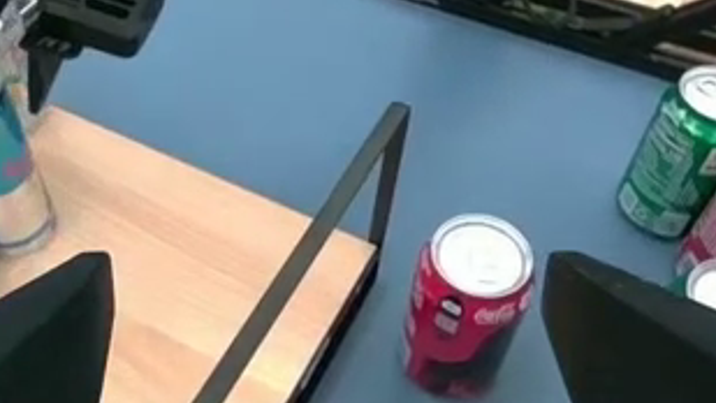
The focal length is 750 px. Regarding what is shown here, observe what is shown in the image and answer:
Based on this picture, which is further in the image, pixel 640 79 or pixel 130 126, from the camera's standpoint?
pixel 640 79

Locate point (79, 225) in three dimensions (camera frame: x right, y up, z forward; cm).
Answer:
(-20.4, -1.8, 52.9)

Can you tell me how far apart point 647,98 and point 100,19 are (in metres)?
0.524

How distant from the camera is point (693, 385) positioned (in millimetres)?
81

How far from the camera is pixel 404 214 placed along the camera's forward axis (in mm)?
603

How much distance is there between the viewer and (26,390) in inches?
2.89

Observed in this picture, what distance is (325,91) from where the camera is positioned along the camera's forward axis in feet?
2.241

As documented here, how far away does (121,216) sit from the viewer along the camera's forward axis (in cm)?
54.1

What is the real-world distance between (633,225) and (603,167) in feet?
0.203

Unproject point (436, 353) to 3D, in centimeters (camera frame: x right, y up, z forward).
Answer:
(4.4, -8.8, 45.7)

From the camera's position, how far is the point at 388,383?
0.516m

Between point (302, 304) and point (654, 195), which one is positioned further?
point (654, 195)

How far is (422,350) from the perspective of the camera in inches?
18.36

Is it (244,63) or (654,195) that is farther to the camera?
(244,63)

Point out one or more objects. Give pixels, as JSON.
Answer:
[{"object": "black wire rail", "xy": [288, 283]}]

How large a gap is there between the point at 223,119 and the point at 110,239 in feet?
0.567

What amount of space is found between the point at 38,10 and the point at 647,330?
32.9 centimetres

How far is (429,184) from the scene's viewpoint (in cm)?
62.4
